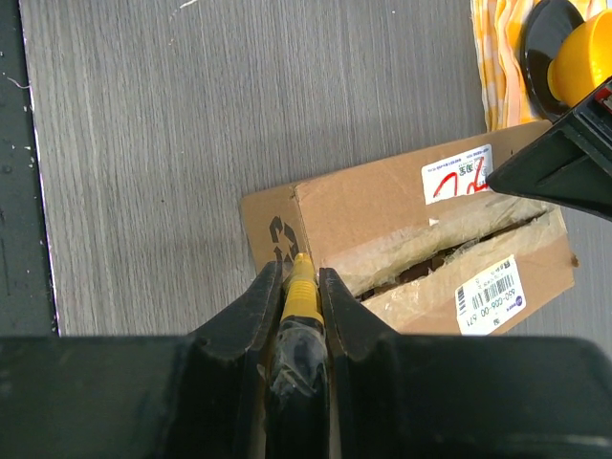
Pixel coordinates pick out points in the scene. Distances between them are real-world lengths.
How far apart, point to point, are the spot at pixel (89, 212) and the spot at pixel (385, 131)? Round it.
0.25 m

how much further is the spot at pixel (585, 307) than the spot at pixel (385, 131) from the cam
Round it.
0.17 m

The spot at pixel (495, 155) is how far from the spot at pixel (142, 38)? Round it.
0.26 m

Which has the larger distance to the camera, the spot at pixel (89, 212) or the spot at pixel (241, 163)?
the spot at pixel (241, 163)

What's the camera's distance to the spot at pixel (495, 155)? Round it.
0.28 m

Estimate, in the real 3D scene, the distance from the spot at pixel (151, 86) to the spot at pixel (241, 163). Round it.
0.08 m

